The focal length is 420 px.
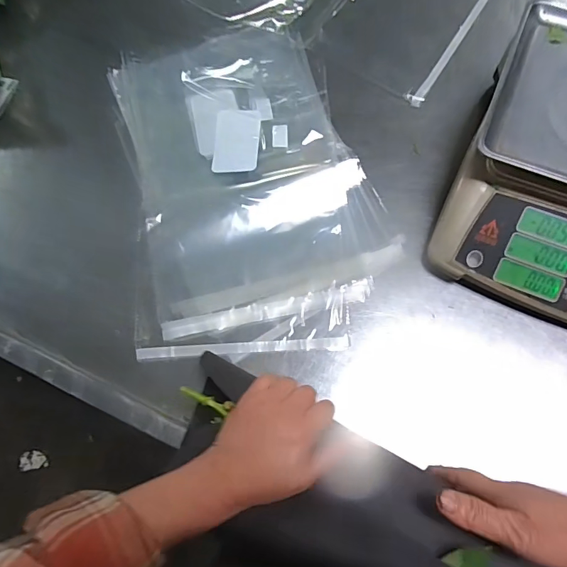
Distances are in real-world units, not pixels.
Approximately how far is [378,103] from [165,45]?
32.1cm

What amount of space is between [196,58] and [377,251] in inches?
15.30

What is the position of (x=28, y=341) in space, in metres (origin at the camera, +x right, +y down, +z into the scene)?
(-0.278, 0.065, 0.476)

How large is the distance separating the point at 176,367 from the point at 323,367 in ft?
0.55

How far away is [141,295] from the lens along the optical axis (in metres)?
0.51

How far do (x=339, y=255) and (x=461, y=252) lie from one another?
143 millimetres

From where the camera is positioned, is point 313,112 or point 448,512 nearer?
point 448,512

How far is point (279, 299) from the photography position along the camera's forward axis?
496 millimetres

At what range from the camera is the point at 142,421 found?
0.43 m

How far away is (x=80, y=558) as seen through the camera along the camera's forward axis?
0.27m

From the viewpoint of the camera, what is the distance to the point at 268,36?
0.64 m

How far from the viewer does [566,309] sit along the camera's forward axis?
1.466 ft

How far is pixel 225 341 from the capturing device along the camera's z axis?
484mm

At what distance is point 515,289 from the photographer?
46.1 centimetres

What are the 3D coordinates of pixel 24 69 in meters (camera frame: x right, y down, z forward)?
(-0.379, -0.314, 0.660)

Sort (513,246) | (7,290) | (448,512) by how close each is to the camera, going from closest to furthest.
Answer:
(448,512), (513,246), (7,290)

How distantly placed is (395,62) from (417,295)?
13.96 inches

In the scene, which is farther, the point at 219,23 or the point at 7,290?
the point at 219,23

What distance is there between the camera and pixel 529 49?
46.4 centimetres

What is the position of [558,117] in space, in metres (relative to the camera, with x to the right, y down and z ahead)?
(0.301, -0.181, 0.448)

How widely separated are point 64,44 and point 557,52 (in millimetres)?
668

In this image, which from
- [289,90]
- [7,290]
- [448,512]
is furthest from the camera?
[289,90]
